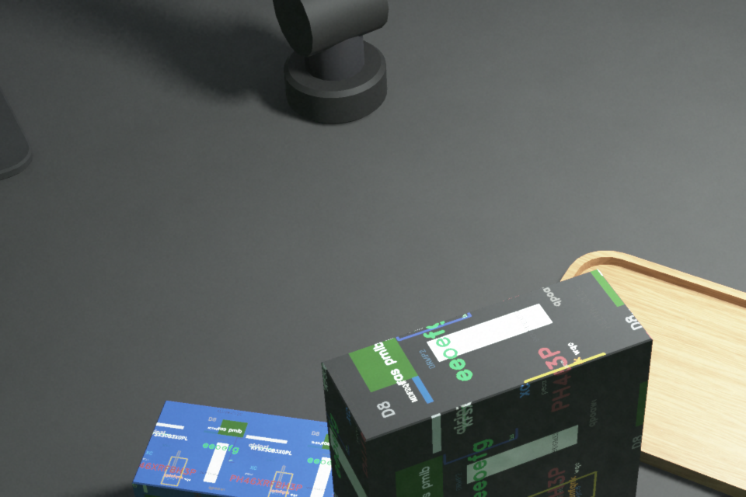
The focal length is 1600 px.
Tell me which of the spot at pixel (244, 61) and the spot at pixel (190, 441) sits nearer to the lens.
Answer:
The closer one is the spot at pixel (190, 441).
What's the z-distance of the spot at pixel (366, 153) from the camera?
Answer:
Somewhere near 1.34 metres.
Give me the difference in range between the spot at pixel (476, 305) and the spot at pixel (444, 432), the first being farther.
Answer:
Something like 0.35 metres.
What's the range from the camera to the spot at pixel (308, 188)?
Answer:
The camera is 1.31 metres from the spot at pixel (308, 188).
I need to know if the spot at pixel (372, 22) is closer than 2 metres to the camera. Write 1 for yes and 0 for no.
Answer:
1
